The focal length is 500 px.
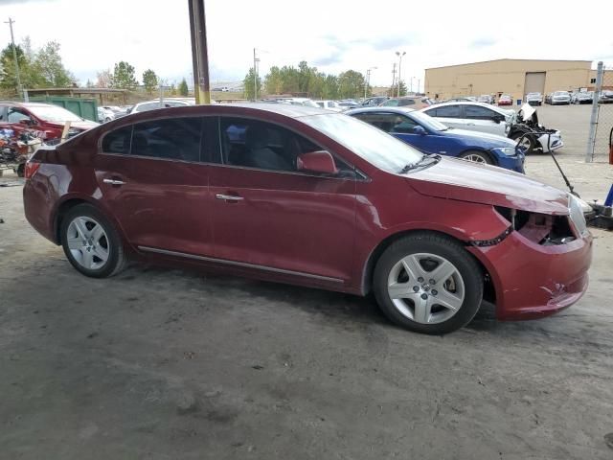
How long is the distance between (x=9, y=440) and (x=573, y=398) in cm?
300

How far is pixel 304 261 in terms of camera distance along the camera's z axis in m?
3.73

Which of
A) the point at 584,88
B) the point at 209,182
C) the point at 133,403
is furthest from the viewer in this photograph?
the point at 584,88

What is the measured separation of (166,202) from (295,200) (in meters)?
1.19

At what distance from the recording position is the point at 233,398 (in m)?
2.81

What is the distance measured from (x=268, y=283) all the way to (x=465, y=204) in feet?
6.44

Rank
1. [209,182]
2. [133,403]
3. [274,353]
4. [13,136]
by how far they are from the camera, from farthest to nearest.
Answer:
[13,136]
[209,182]
[274,353]
[133,403]

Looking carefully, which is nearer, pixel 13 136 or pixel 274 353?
pixel 274 353

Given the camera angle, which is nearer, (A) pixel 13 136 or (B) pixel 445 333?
(B) pixel 445 333

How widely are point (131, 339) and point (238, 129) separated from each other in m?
1.76

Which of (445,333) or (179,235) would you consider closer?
(445,333)

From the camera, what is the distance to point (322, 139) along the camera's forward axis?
3.67 metres

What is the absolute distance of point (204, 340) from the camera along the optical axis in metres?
3.46

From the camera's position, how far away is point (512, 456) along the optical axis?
92.8 inches

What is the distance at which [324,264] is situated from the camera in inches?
145

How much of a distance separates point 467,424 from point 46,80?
66.2 m

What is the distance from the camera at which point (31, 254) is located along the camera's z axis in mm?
5391

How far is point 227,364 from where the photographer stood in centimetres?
316

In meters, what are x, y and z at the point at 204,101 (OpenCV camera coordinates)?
(-2.12, -2.68, 10.37)

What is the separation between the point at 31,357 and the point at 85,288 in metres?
1.21

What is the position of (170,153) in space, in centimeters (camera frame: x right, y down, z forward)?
(-113, -63, 414)

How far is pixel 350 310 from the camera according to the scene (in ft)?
13.0

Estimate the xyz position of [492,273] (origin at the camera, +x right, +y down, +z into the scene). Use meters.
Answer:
(1.23, 0.29, 3.28)
